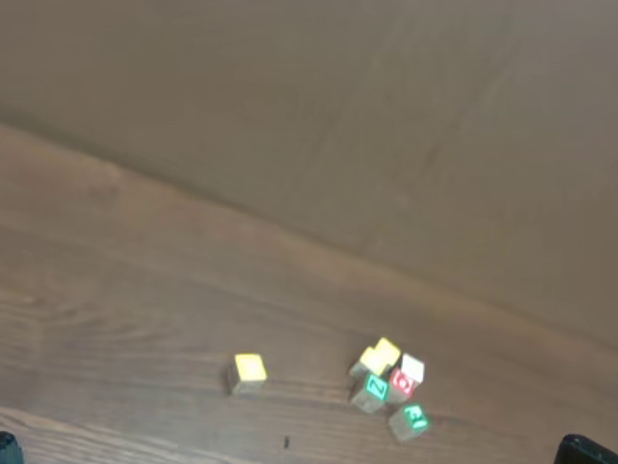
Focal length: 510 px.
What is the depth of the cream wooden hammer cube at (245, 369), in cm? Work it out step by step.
Actual size: about 4.1 cm
Edges: (242, 353), (250, 391)
Size in the image = sqrt((250 - 242)^2 + (391 - 353)^2) = 39 px
Depth = focal length * actual size / size in the image = 510 * 4.1 / 39 = 53.6 cm
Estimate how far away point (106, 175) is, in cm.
66.9
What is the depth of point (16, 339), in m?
0.477
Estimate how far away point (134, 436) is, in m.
0.465
